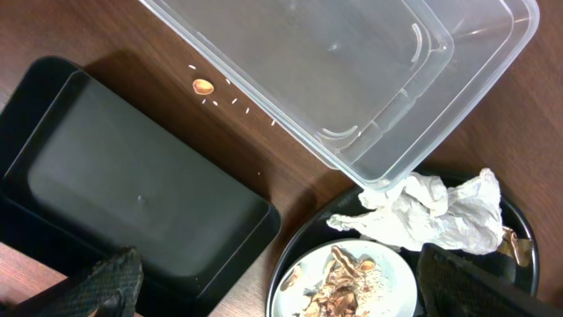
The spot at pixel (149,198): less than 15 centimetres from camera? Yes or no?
no

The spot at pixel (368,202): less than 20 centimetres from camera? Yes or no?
no

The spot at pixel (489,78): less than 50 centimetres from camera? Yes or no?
yes

